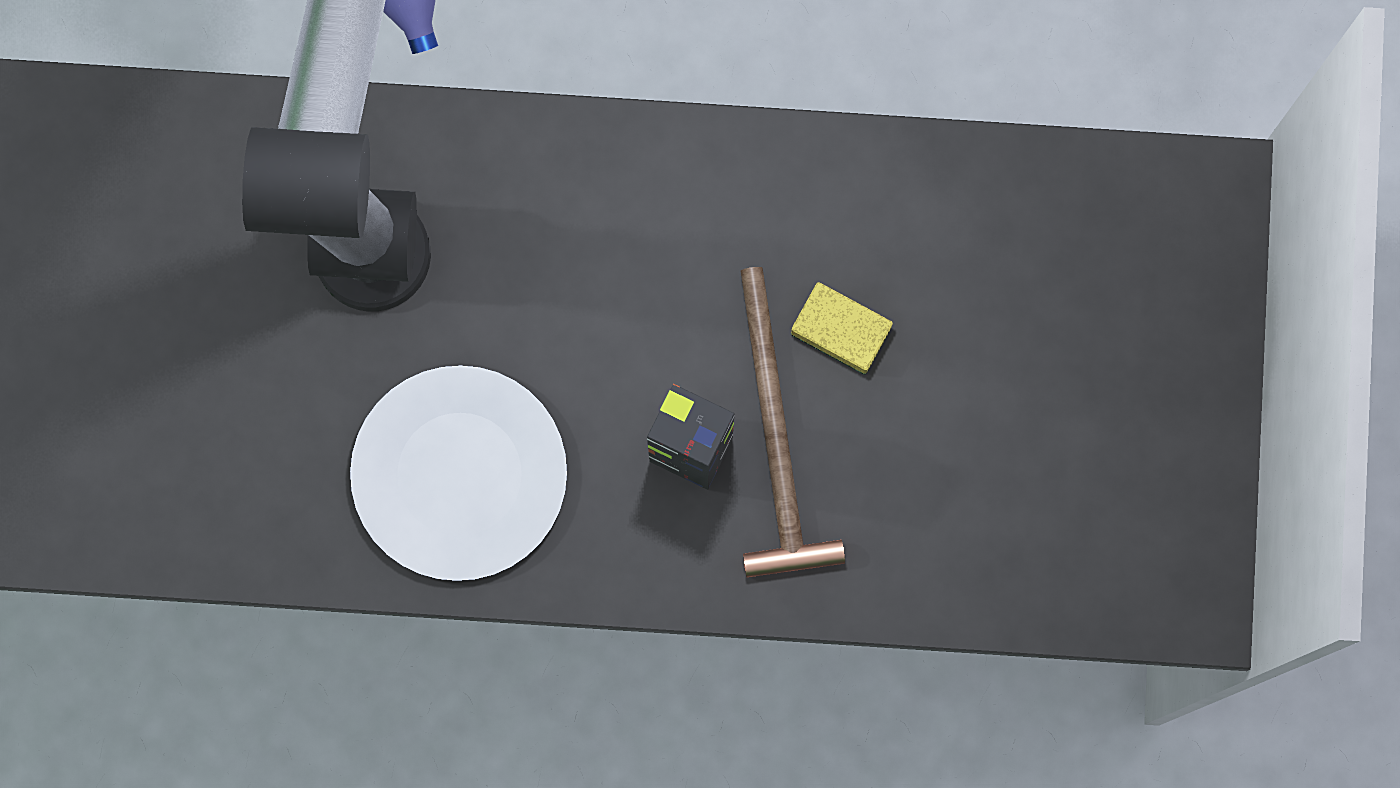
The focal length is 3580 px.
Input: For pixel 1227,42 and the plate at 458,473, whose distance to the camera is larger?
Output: Pixel 1227,42 is further away.
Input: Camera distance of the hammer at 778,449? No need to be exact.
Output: The hammer at 778,449 sits about 4.0 m away.
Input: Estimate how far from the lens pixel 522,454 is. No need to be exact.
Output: Roughly 4.0 m.
